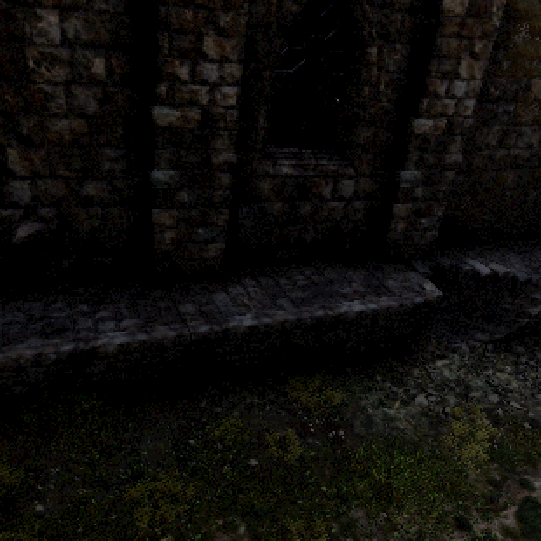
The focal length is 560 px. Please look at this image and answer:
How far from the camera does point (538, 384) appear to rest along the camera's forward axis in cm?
1051

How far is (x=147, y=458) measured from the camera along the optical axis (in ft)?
24.6

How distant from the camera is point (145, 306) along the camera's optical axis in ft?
29.7

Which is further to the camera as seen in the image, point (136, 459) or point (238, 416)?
point (238, 416)

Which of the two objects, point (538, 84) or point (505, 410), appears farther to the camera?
point (538, 84)

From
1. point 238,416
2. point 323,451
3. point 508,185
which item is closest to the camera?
point 323,451

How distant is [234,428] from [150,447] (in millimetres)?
1234

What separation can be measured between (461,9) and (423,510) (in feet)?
25.3

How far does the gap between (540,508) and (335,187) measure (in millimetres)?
6010

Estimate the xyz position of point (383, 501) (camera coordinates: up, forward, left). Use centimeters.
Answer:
(-295, 718, -141)

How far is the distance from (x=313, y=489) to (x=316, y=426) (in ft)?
4.29

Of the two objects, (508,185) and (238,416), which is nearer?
(238,416)

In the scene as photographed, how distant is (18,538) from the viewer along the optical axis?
614 cm

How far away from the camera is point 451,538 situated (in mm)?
7155

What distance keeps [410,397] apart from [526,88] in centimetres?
647

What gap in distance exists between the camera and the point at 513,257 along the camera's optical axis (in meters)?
12.5

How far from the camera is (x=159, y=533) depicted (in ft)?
21.4

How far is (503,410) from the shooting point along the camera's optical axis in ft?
31.7

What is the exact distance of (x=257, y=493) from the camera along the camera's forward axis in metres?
6.97

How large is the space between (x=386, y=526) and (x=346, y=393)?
2.55m

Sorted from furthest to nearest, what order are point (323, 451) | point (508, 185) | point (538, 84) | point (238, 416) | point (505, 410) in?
point (508, 185) > point (538, 84) > point (505, 410) > point (238, 416) > point (323, 451)

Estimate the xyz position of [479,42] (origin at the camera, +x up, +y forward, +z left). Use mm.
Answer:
(3907, 9802, -3558)

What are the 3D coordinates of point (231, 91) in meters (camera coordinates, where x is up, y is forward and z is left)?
(2.68, 8.40, 0.61)
